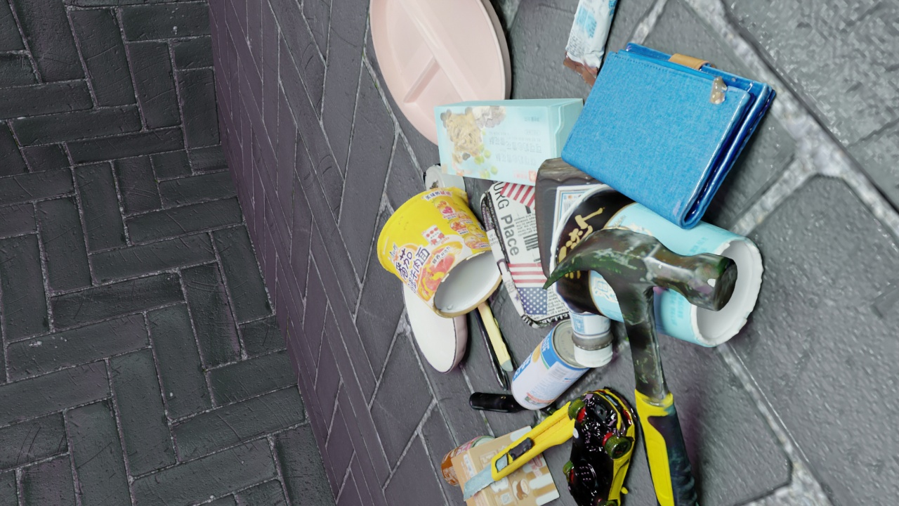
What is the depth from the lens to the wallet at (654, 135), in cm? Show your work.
Opposite edges: (707, 63), (631, 199)
True size parallel to the image plane: about 11.2 cm
Size in the image = sqrt((707 - 631)^2 + (199 - 63)^2) = 156 px
Focal length: about 640 px
Distance = focal length * true size / size in the image = 640 * 11.2 / 156 = 45.9 cm
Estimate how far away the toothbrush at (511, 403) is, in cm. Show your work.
Opposite edges: (468, 401), (556, 406)
True size parallel to the image plane: about 11.4 cm
Size in the image = sqrt((556 - 468)^2 + (406 - 401)^2) = 88 px
Distance = focal length * true size / size in the image = 640 * 11.4 / 88 = 82.9 cm
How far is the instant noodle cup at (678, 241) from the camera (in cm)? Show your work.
Opposite edges: (553, 234), (753, 308)
True size parallel to the image plane: about 15.8 cm
Size in the image = sqrt((753 - 553)^2 + (308 - 234)^2) = 213 px
Distance = focal length * true size / size in the image = 640 * 15.8 / 213 = 47.5 cm
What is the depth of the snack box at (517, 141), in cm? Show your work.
Opposite edges: (434, 113), (581, 111)
True size parallel to the image plane: about 14.8 cm
Size in the image = sqrt((581 - 434)^2 + (113 - 111)^2) = 147 px
Distance = focal length * true size / size in the image = 640 * 14.8 / 147 = 64.4 cm
